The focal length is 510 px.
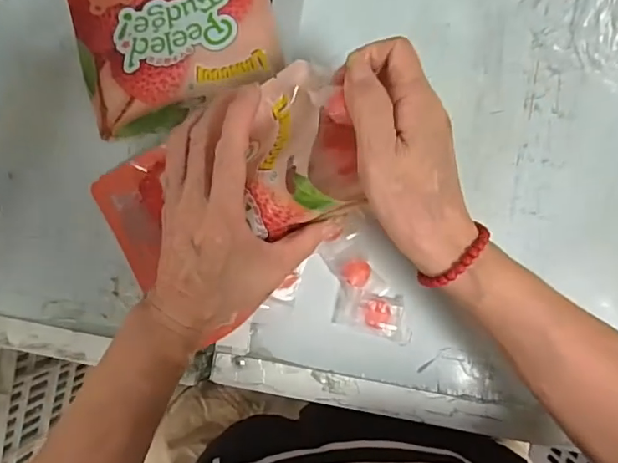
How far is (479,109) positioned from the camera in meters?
0.388

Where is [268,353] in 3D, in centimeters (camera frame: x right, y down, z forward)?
(-3.2, 9.5, 39.0)

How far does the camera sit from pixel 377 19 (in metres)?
0.392

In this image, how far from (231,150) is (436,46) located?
20.1cm

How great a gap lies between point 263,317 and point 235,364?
0.043 metres

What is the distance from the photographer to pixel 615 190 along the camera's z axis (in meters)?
0.390

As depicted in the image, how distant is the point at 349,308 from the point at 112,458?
7.37 inches

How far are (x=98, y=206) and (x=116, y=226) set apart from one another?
22 mm

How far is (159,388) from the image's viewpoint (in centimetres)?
30.2

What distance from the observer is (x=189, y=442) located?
476 mm

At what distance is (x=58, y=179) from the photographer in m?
0.407

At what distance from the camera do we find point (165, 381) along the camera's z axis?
0.304 meters

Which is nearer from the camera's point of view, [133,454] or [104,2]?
[133,454]

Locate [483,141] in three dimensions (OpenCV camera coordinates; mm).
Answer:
(132, -68, 388)

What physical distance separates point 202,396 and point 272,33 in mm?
338

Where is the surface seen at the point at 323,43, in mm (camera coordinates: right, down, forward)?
(11, -143, 392)

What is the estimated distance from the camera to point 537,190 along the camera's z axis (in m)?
0.388

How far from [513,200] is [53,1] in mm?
395

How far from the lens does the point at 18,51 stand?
1.346 ft

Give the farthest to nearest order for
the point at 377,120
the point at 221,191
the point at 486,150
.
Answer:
1. the point at 486,150
2. the point at 221,191
3. the point at 377,120

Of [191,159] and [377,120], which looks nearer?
[377,120]

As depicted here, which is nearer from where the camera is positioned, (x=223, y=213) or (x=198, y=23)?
(x=223, y=213)

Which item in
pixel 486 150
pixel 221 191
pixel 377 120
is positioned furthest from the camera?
pixel 486 150
